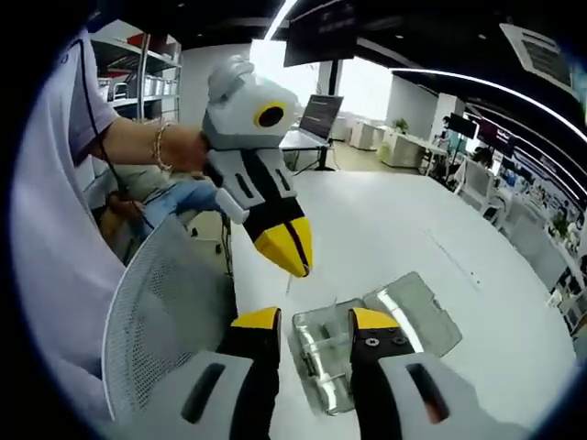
From where the picture was taken, the point at (371, 342) is about 69 mm away.
Of the two, the point at (394, 266) and the point at (351, 118), the farther is the point at (351, 118).
When the point at (411, 170) and the point at (249, 101) are compared by camera distance, the farther is the point at (411, 170).
In this image, the depth of the point at (423, 155) is roughly 3872 mm.
The distance of the point at (411, 170) from the point at (351, 118) is about 2065 mm.
Taking depth into account, the point at (371, 342) and the point at (394, 266) are 399 mm apart.
